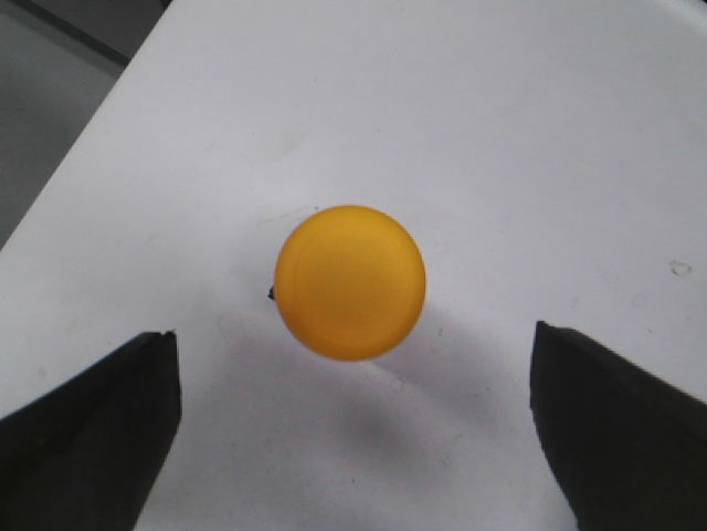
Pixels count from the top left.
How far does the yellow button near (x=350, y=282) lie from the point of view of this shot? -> 5.3 in
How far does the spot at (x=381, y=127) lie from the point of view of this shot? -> 8.8 in
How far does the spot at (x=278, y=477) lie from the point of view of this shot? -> 7.8 in
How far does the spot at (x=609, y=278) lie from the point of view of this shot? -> 8.8 in
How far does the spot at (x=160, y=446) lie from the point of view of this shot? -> 3.9 in
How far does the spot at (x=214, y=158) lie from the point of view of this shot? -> 8.3 in
